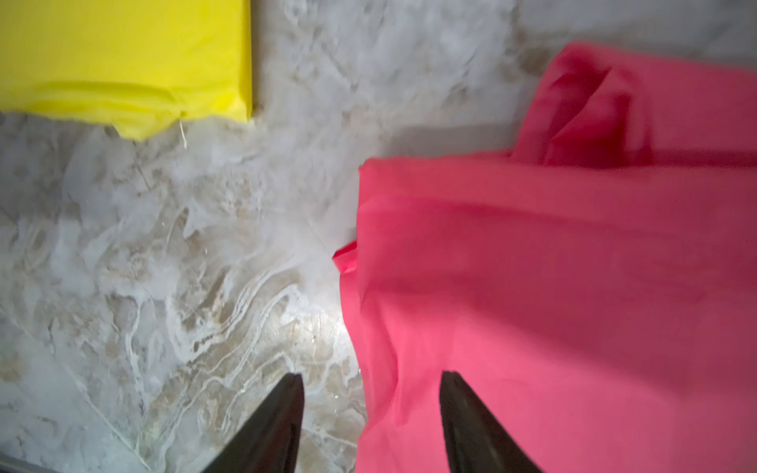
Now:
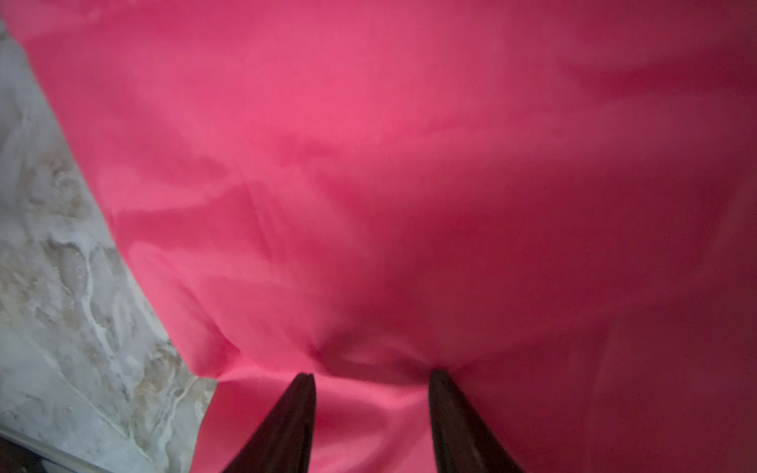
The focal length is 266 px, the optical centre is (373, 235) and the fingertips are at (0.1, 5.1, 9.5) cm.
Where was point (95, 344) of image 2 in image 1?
[126, 368]
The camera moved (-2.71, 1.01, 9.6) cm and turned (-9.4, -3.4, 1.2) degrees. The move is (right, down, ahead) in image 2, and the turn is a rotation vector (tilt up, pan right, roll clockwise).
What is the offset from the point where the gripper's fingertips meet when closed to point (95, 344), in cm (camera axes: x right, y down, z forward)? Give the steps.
Same point in image 1: (126, 368)
Lens distortion: small
With the camera's turn undone = (126, 368) rotated by (9.4, 3.4, -1.2) degrees = (170, 317)
Parallax in x = 170 − 95 = 75 px
Pixels from centre = 170 − 373 = -203 px
Depth = (focal length × move right − pixels from centre × move ahead) / parallax = (266 × (-2.71) − (-203) × 9.6) / 75 = (-720.86 − (-1948.8)) / 75 = 1227.94 / 75 = 16.4 cm
Right of the camera ≈ -17.2 cm
Down from the camera ≈ 6.3 cm
Offset = (right, down, depth) − fingertips = (-17.2, 6.3, 16.4) − (0.1, 5.1, 9.5) = (-17.3, 1.2, 6.9) cm
Would closing now pinch that exact spot? no
